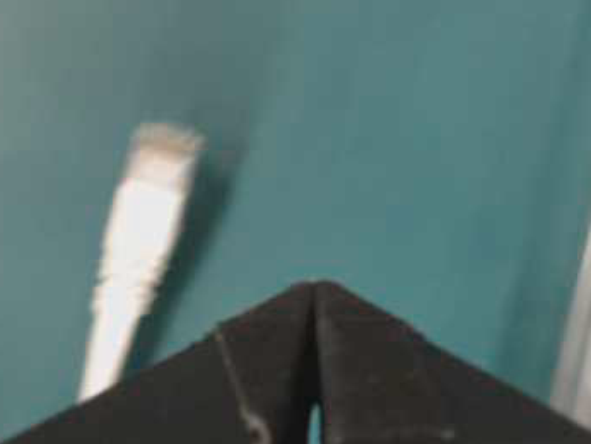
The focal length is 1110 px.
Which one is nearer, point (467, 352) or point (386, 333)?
point (386, 333)

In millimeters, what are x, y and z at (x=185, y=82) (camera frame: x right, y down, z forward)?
(-23, -29, 236)

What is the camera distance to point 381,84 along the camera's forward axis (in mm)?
234

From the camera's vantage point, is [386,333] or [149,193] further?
[149,193]

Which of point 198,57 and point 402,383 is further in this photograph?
point 198,57

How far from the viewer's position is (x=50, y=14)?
23.9 centimetres

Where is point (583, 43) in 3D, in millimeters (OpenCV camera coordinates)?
(61, -38, 234)

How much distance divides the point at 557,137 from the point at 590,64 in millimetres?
17

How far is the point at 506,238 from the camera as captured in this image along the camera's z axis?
0.744 ft

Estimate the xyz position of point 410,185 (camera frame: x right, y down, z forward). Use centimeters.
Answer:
(2.4, -0.8, 23.0)

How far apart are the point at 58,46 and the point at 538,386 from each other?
0.122m

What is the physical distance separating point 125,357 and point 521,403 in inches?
5.54

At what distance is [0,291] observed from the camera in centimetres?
22.8

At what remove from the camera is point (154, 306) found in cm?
22.6

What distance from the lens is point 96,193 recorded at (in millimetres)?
231

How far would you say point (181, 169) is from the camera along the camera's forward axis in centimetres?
22.0

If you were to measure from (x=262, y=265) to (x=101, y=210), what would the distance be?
0.115 feet

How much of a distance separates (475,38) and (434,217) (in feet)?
0.130

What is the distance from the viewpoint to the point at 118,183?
23.2 centimetres

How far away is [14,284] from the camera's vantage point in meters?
0.228
